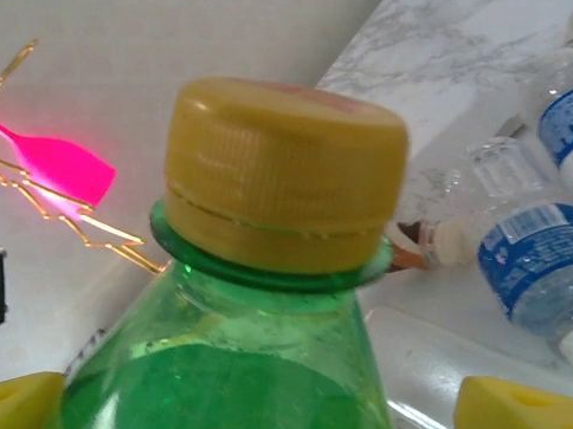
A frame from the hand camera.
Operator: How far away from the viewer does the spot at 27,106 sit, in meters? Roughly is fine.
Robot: ~0.56 meters
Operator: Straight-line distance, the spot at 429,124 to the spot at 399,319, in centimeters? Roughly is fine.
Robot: ~24 centimeters
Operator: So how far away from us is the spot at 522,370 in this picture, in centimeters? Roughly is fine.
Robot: ~23 centimeters
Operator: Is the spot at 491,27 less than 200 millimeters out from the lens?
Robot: no
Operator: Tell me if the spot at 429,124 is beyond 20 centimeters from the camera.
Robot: yes
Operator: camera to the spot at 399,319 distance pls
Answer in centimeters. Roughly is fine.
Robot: ~29 centimeters
